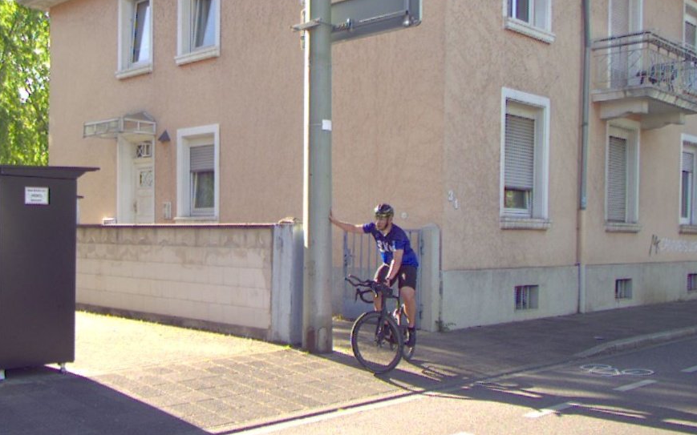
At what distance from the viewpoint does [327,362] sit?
904cm

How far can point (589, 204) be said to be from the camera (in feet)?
53.6

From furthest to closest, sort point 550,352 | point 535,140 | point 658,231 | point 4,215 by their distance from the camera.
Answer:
point 658,231, point 535,140, point 550,352, point 4,215

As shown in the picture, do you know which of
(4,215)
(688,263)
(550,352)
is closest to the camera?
(4,215)

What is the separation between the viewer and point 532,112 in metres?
15.2

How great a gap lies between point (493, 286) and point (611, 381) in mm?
4582

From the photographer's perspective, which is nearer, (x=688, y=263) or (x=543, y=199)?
(x=543, y=199)

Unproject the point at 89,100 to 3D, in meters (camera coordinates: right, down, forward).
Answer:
(-6.32, -2.78, 18.76)

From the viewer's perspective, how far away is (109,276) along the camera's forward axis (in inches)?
488

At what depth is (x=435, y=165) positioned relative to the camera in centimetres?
1287

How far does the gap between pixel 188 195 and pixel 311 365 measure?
8622 mm

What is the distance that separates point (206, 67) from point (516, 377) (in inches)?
371

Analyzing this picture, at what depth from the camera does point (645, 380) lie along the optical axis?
937cm

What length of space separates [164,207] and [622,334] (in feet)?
29.8

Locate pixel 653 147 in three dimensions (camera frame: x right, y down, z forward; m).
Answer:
(6.40, -1.44, 19.06)

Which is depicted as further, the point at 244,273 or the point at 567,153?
the point at 567,153

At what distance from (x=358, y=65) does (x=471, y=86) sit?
6.09ft

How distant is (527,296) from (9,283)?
10.5 meters

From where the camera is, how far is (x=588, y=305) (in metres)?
16.3

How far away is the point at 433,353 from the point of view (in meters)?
10.3

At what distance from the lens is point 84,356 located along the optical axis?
830 centimetres

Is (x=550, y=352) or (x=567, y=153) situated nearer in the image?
(x=550, y=352)

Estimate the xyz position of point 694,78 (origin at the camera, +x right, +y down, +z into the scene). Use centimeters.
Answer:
(685, -271, 1811)
